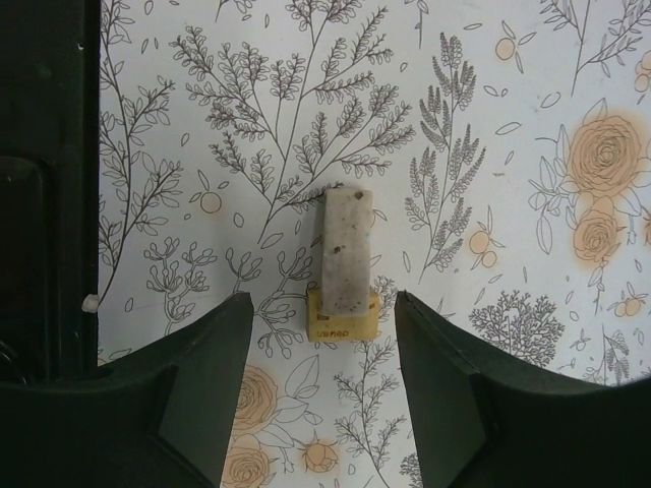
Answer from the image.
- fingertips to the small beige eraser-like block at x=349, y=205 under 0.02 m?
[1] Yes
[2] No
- 2
